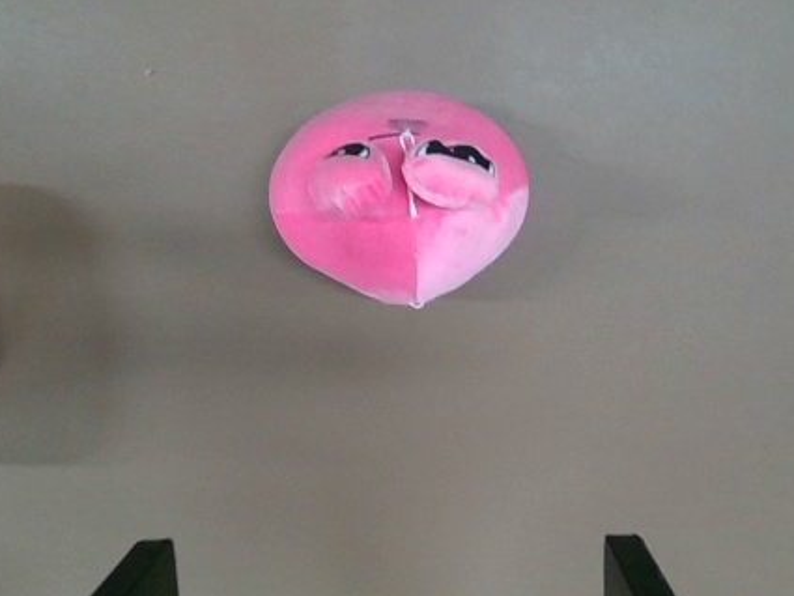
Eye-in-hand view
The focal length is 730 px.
[request] Estimate the camera's range to the toy. Report lengths in cm. No need to be exact.
[reply] 44 cm
[request] am I lined up on the toy to within 4 cm
[reply] no
